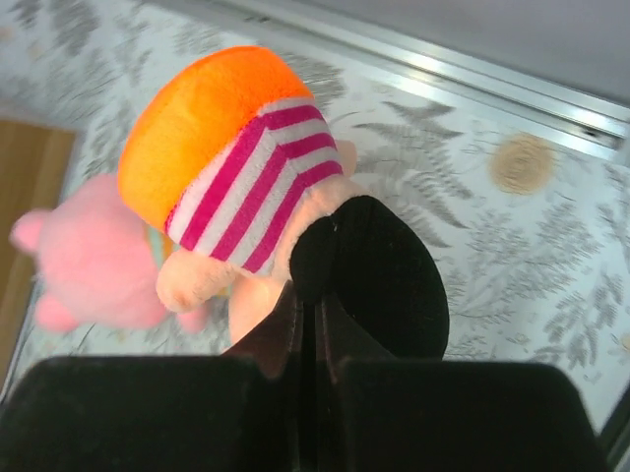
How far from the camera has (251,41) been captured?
0.310m

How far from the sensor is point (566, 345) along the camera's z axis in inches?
10.43

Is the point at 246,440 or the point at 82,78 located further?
the point at 82,78

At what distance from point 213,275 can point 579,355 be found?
0.260m

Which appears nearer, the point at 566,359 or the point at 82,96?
the point at 566,359

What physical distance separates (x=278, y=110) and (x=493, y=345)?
236 millimetres

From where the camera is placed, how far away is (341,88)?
0.294 meters

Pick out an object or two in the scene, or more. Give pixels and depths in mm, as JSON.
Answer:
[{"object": "pink-striped shirt", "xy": [248, 191], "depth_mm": 129}]

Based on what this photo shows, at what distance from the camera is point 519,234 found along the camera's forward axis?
26.8 cm

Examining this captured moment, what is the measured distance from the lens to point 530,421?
0.101 feet

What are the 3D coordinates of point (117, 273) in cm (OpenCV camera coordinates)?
(-13.5, 2.3, 26.2)

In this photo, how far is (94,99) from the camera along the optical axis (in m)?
0.350

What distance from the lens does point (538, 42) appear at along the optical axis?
0.837 feet

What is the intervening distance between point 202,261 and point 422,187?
0.631 feet

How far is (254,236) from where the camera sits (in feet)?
0.437

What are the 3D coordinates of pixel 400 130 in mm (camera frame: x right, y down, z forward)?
(62, -81, 284)

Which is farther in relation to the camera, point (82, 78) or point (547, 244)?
point (82, 78)

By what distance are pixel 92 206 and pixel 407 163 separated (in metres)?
0.225
